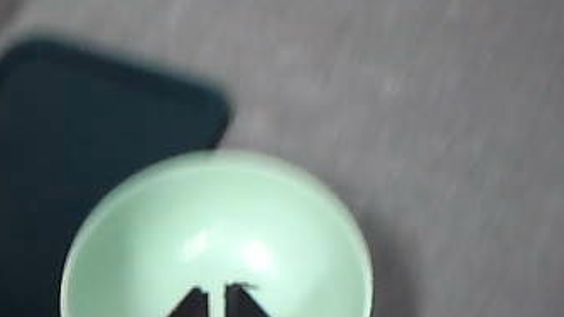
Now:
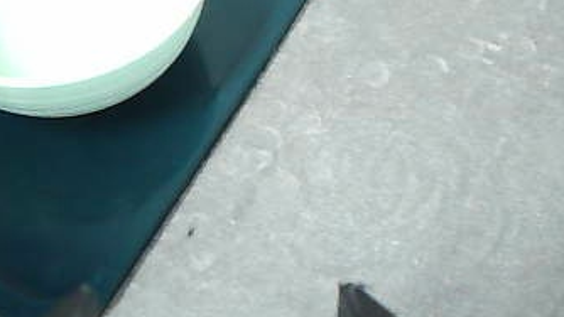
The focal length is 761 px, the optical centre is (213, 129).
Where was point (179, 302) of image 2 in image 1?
out of view
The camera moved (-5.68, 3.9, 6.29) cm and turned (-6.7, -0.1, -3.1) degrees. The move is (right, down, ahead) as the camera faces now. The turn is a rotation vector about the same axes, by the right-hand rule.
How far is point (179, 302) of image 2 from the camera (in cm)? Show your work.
Same point in image 1: out of view, so can't triangulate
Depth ≈ 29.8 cm
